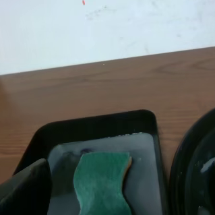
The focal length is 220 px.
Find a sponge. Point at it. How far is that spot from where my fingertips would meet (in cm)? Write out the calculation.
Where the fingertips would meet: at (126, 171), depth ≈ 9.5 cm
Sponge: at (103, 181), depth ≈ 25.2 cm
Forward = object depth − fingertip depth = 25.2 − 9.5 = 15.7 cm
Right of the fingertips ≈ -2.9 cm
Down from the fingertips ≈ 6.8 cm
Total distance = √(forward² + right² + down²) = √(15.7² + (-2.9)² + 6.8²) = 17.4 cm
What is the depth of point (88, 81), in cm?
54.6
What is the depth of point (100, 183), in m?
0.251
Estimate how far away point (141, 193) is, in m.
0.260
